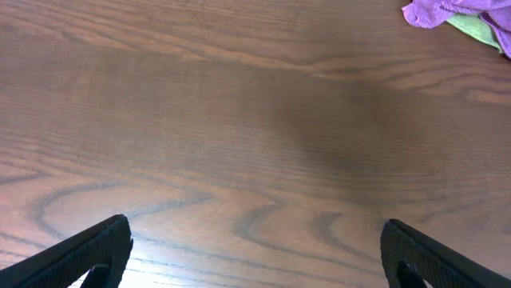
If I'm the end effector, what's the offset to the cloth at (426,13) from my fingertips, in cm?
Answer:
25.4 centimeters right, 8.8 centimeters up and 35.4 centimeters forward
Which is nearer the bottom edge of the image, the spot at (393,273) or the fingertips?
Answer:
the spot at (393,273)
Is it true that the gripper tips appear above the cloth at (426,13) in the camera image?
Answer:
no
